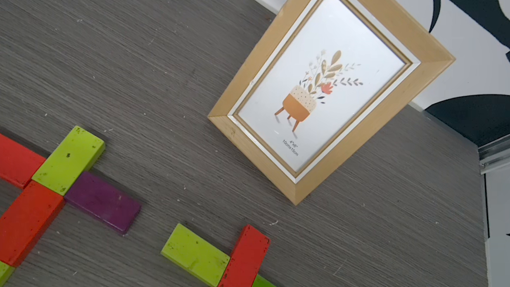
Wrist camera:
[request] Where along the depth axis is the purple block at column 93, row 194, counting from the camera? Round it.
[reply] Roughly 25cm from the viewpoint.
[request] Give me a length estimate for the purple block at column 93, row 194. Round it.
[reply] Roughly 6cm at its longest.
